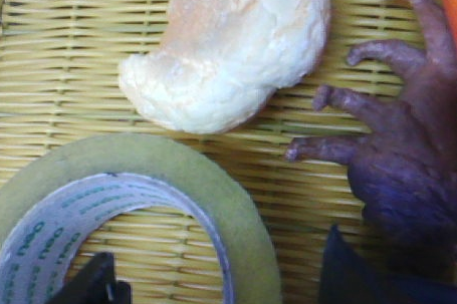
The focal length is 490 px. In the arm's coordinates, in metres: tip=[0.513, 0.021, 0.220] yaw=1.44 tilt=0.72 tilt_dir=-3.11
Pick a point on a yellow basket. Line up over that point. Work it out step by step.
Yellow basket: at (19, 15)
Spot straight below the gripper: (241, 294)
Gap right in the picture ≈ -0.109 m
Gap up in the picture ≈ 0.140 m
Picture right, in the arm's axes = (cos(yaw), sin(yaw)) = (cos(1.44), sin(1.44)) = (0.130, 0.991)
Picture up, in the arm's axes = (-sin(yaw), cos(yaw)) = (-0.991, 0.130)
Move = gap right × picture right + gap up × picture up = -0.109 × (0.130, 0.991) + 0.140 × (-0.991, 0.130) = (-0.153, -0.090) m
Goal = tip + move = (0.513, 0.021) + (-0.153, -0.090) = (0.360, -0.069) m
Distance to move = √((-0.153)² + (-0.090)²) = 0.178 m
Lined up already (within 0.02 m)? 0.178 ≥ 0.02, so no
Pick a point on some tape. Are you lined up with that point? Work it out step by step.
Tape: at (21, 242)
Spot straight below the gripper: (241, 294)
Gap right in the picture ≈ -0.076 m
Gap up in the picture ≈ 0.021 m
Picture right, in the arm's axes = (cos(yaw), sin(yaw)) = (cos(1.44), sin(1.44)) = (0.130, 0.991)
Picture up, in the arm's axes = (-sin(yaw), cos(yaw)) = (-0.991, 0.130)
Move = gap right × picture right + gap up × picture up = -0.076 × (0.130, 0.991) + 0.021 × (-0.991, 0.130) = (-0.031, -0.073) m
Goal = tip + move = (0.513, 0.021) + (-0.031, -0.073) = (0.482, -0.052) m
Distance to move = √((-0.031)² + (-0.073)²) = 0.079 m
Lined up (within 0.02 m)? 0.079 ≥ 0.02, so no
